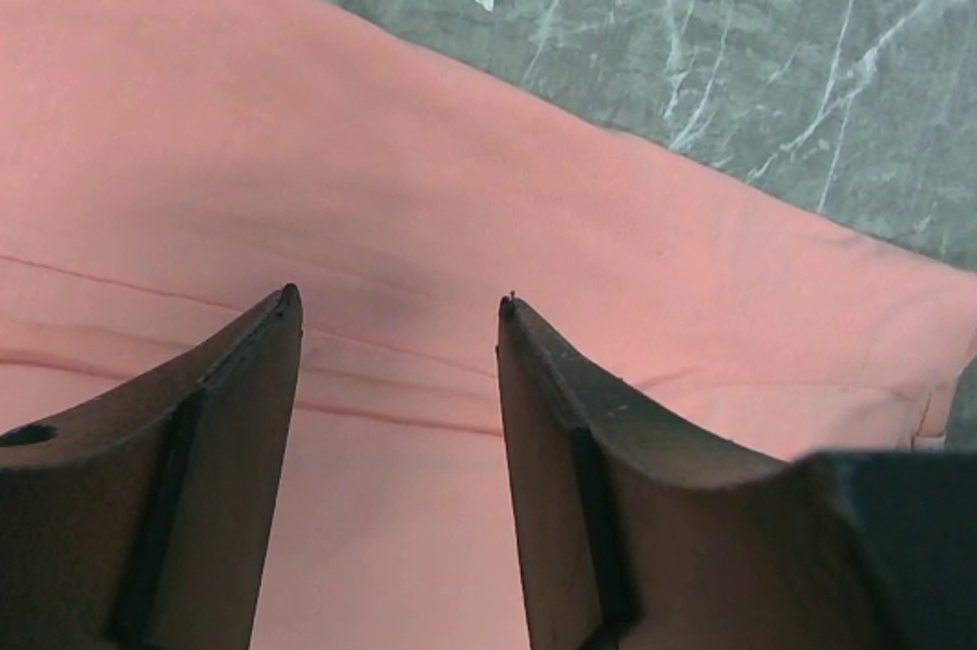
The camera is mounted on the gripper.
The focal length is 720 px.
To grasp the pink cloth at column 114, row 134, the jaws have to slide left.
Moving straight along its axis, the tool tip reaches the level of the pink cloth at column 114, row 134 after 5.6 cm.
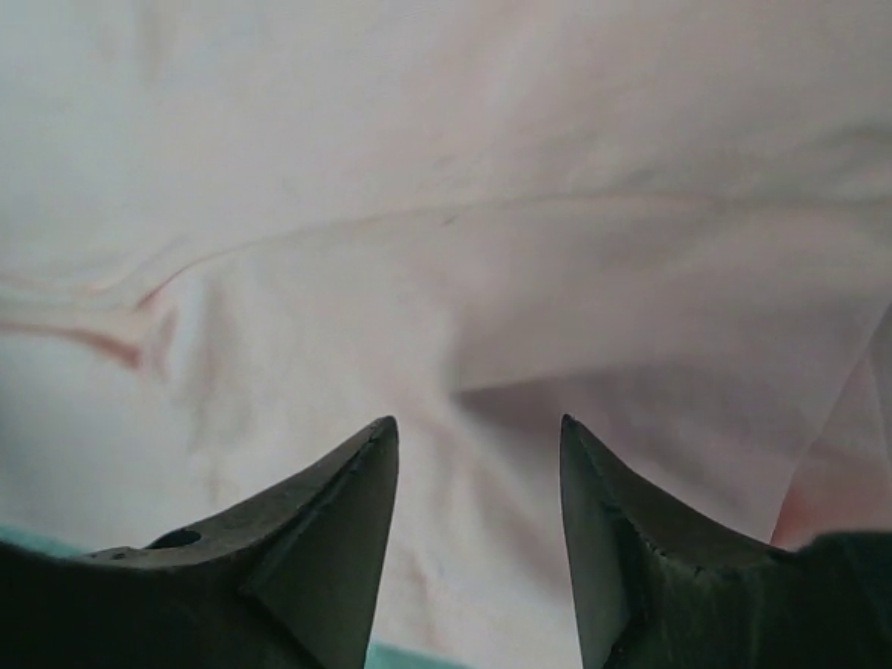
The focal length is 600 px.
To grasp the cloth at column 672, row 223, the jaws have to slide right.
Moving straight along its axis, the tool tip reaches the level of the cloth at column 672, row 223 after 3.1 cm.
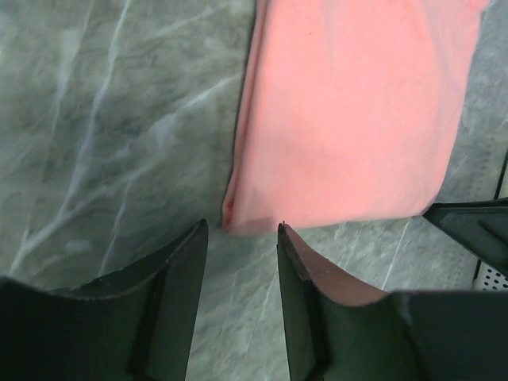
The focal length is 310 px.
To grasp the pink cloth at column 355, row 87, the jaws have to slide right.
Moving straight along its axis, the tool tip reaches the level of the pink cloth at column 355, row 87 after 8.2 cm.
